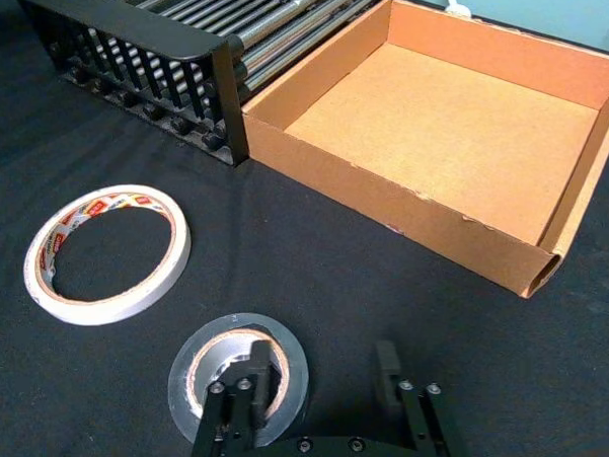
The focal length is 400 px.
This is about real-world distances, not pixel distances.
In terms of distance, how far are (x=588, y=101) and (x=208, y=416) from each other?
34.5 centimetres

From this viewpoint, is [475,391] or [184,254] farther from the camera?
[184,254]

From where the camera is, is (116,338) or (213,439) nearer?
(213,439)

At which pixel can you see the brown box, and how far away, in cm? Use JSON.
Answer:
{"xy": [387, 205], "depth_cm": 22.8}

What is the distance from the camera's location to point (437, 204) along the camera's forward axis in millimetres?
203

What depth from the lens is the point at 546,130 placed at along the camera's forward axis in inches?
11.48

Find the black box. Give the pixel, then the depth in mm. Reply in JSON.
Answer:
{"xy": [134, 26], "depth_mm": 231}

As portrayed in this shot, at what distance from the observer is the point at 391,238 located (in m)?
0.24

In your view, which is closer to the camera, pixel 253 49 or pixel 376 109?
pixel 253 49

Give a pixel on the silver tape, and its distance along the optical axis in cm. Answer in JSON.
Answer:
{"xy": [237, 326], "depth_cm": 19.2}

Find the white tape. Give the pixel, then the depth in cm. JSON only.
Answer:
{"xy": [103, 309], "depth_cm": 20.6}

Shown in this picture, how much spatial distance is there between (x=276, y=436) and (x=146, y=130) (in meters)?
0.25

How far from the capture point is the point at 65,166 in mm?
290

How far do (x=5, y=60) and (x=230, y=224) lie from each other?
0.33 m

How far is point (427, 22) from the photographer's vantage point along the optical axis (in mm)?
344

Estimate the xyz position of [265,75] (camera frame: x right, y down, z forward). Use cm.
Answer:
(-2.6, -10.2, 26.7)

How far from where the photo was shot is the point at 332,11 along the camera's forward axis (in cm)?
30.4

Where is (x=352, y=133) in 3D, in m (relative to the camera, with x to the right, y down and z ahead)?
(0.035, -0.071, 0.297)

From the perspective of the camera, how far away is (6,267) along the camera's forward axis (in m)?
0.24

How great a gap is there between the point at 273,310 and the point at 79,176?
17.9 centimetres

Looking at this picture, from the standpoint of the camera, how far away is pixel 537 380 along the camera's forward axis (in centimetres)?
18.3
